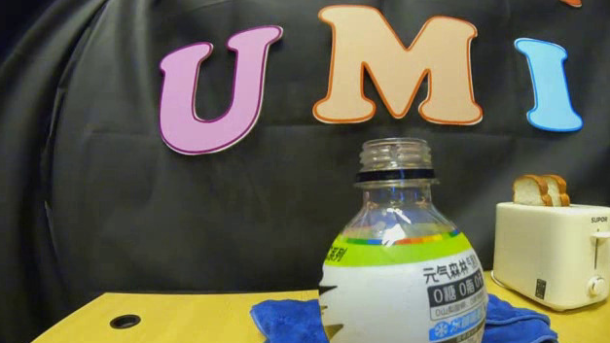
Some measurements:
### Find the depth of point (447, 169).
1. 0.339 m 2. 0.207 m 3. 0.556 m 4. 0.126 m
3

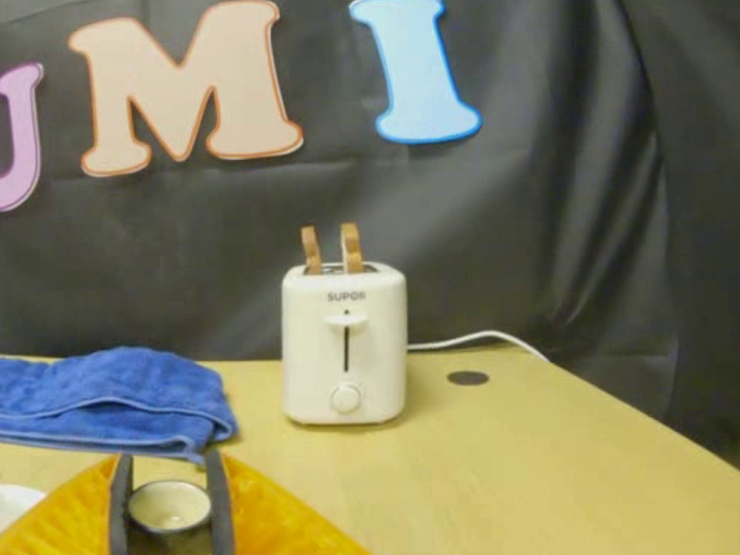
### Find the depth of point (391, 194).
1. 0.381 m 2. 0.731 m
2

